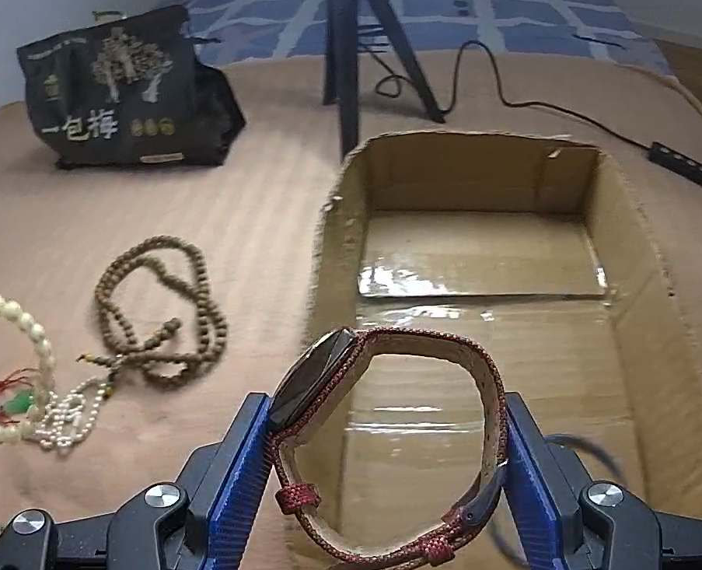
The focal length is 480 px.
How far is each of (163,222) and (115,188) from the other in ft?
0.305

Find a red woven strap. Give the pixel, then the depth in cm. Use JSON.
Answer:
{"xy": [296, 498], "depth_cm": 10.0}

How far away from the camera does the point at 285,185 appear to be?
381 mm

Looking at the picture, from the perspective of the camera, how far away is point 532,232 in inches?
12.04

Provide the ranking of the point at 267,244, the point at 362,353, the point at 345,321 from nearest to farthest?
the point at 362,353
the point at 345,321
the point at 267,244

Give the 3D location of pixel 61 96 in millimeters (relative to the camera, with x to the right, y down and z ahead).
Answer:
(-298, -188, 394)

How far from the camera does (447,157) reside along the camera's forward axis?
0.985 feet

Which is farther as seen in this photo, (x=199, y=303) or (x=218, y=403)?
(x=199, y=303)

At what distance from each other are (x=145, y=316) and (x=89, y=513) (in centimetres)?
13.9

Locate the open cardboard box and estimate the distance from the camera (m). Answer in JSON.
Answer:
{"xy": [332, 260], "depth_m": 0.251}

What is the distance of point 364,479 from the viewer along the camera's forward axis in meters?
0.220

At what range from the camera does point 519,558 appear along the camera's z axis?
18.2cm

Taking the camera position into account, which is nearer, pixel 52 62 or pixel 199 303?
pixel 199 303

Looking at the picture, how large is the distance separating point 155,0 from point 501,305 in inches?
44.08

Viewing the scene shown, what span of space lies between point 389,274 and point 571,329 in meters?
0.115

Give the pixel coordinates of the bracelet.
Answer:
(31, 333)

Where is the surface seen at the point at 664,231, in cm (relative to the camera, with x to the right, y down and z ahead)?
(23.6, -4.0, 30.5)

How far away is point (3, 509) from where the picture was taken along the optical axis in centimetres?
22.3

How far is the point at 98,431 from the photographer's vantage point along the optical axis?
25.5 centimetres

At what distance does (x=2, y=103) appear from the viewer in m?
0.590
